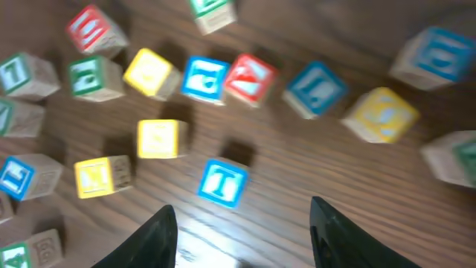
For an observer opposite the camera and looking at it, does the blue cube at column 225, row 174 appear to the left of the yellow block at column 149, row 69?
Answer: yes
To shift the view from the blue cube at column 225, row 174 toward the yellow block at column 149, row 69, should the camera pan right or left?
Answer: left
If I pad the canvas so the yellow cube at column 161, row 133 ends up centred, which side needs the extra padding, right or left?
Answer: left
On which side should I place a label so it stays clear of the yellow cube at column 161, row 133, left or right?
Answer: right
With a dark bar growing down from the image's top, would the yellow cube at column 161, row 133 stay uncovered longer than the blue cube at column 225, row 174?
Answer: no
